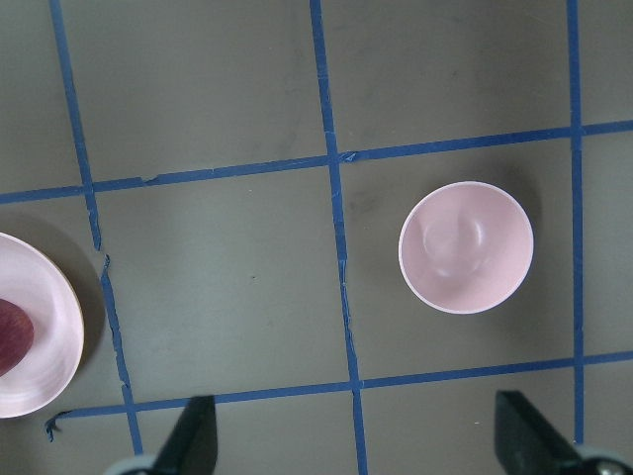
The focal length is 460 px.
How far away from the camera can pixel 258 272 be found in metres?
0.463

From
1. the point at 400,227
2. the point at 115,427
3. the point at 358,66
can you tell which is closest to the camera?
the point at 358,66

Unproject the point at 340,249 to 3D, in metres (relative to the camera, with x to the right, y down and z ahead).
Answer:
(0.023, 0.011, 0.459)

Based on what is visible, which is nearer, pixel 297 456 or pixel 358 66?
pixel 358 66

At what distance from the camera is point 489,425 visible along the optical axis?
0.491 meters

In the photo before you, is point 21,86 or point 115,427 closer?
point 21,86

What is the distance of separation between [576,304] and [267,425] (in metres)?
0.345

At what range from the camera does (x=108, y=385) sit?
48.6cm

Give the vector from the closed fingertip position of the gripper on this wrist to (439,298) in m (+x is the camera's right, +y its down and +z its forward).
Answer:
(0.101, -0.003, 0.265)

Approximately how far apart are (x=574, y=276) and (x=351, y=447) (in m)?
0.293

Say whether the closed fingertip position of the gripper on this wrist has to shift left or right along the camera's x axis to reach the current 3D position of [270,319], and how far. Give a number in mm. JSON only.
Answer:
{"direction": "left", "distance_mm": 61}

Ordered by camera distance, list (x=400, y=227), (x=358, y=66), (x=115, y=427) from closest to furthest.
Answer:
(x=358, y=66), (x=400, y=227), (x=115, y=427)

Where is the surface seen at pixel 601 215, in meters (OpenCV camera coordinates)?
(0.280, -0.023, 0.451)

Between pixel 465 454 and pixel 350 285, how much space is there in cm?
22.9

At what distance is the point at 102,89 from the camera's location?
0.433m

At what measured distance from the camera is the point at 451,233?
0.451 metres

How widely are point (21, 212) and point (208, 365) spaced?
24.1 centimetres

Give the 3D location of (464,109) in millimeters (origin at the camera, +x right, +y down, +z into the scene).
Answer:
(139, -123, 434)

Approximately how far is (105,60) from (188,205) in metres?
0.153

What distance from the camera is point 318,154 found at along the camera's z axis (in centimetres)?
44.2

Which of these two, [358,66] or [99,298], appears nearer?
[358,66]

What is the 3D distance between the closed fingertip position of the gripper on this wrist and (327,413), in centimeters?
35.4

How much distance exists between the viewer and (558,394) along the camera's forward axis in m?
0.485

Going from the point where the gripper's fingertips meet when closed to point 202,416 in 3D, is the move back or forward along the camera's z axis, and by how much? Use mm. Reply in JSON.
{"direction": "back", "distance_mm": 29}

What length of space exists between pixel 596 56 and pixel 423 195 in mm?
202

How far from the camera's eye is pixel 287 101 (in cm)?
43.4

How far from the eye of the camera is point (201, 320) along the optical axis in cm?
47.3
